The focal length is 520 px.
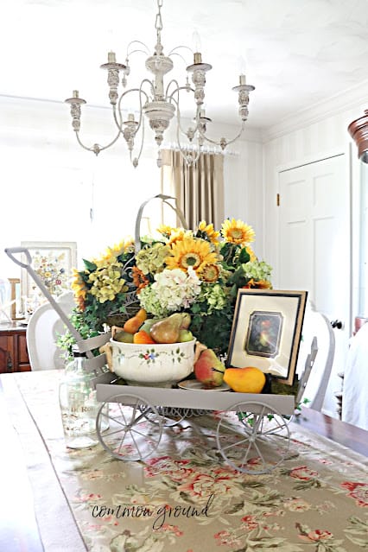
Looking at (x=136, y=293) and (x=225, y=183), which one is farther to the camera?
(x=225, y=183)

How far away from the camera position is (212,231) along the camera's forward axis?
1.36 metres

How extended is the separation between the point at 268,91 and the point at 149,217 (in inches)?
56.0

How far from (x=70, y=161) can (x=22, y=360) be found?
1.64m

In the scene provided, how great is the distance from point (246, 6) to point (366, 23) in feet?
2.25

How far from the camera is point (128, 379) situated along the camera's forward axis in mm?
1103

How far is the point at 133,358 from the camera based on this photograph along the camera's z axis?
42.4 inches

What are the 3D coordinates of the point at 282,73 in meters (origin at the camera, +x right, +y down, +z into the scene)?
(0.65, -1.35, 3.43)

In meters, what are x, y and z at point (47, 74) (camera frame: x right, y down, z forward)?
(-0.91, -1.34, 3.43)

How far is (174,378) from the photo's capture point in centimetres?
109

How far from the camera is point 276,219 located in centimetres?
475

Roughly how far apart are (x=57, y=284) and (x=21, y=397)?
8.68ft

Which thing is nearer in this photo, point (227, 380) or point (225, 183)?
point (227, 380)

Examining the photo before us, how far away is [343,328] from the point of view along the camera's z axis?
391 cm

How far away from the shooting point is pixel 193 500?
2.88 ft

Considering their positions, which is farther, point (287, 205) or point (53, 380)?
point (287, 205)

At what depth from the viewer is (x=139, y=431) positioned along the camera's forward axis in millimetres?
1267

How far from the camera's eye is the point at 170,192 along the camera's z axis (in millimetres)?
4371

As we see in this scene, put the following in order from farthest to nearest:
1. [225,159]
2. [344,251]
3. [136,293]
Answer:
[225,159] > [344,251] > [136,293]

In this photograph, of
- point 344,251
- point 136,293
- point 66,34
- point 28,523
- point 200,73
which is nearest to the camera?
point 28,523

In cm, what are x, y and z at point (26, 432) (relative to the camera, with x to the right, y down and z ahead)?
(-39, 39, 128)

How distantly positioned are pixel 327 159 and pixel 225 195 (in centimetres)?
101

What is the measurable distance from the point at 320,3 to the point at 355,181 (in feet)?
5.15
